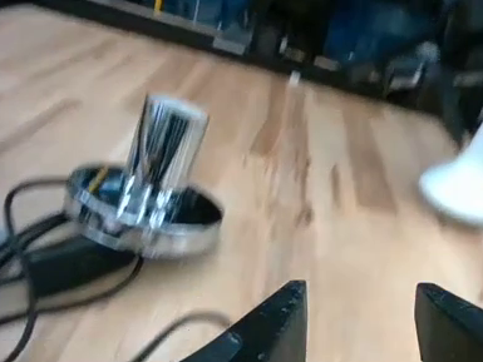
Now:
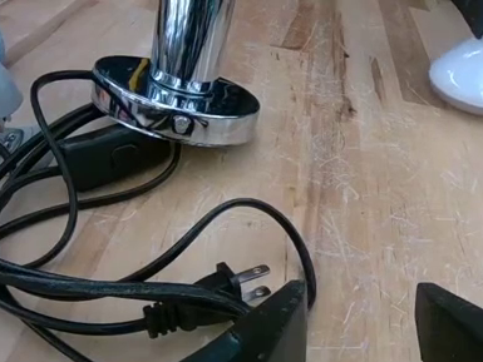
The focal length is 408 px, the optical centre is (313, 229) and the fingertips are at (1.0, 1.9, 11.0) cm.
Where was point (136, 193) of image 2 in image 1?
[95, 300]
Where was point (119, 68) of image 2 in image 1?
[94, 176]
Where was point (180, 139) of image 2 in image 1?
[145, 249]
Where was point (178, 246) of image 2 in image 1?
[135, 359]
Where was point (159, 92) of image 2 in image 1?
[130, 200]
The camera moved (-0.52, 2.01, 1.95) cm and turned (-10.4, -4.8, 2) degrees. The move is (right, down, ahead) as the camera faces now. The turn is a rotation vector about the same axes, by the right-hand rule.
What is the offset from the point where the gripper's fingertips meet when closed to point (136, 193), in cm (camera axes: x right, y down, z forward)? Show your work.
In image 1: (95, 300)
Lens distortion: small
Corrected for the turn = (95, 300) rotated by (10.4, 4.8, -2) degrees = (141, 230)
Disparity in y = 230 − 193 = 37 px
Pixels from centre = 230 − 229 = 1 px
Depth = (focal length × move down − pixels from centre × move ahead) ÷ disparity = (408 × 2.01 − 1 × 1.95) ÷ 37 = (820.08 − 1.95) ÷ 37 = 818.13 ÷ 37 = 22.1 cm
Right of the camera = (x − centre x) × depth ÷ focal length = (136 − 313) × 22.1 ÷ 408 = -9.6 cm
Down from the camera = (y − centre y) × depth ÷ focal length = (193 − 229) × 22.1 ÷ 408 = -1.9 cm
From the fingertips = (right, down, depth) − fingertips = (-9.6, -1.9, 22.1) − (1.0, 1.9, 11.0) = (-10.6, -3.8, 11.1) cm
Between the fingers? no
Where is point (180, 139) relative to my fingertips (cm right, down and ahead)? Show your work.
In image 1: (145, 249)
Lens distortion: small
Corrected for the turn = (145, 249) rotated by (10.4, 4.8, -2) degrees = (182, 180)
Disparity in y = 180 − 139 = 41 px
Pixels from centre = 180 − 229 = -49 px
Depth = (focal length × move down − pixels from centre × move ahead) ÷ disparity = (408 × 2.01 − (-49) × 1.95) ÷ 41 = (820.08 − (-95.55)) ÷ 41 = 915.63 ÷ 41 = 22.3 cm
Right of the camera = (x − centre x) × depth ÷ focal length = (180 − 313) × 22.3 ÷ 408 = -7.3 cm
Down from the camera = (y − centre y) × depth ÷ focal length = (139 − 229) × 22.3 ÷ 408 = -4.9 cm
From the fingertips = (right, down, depth) − fingertips = (-7.3, -4.9, 22.3) − (1.0, 1.9, 11.0) = (-8.3, -6.8, 11.3) cm
Between the fingers? no
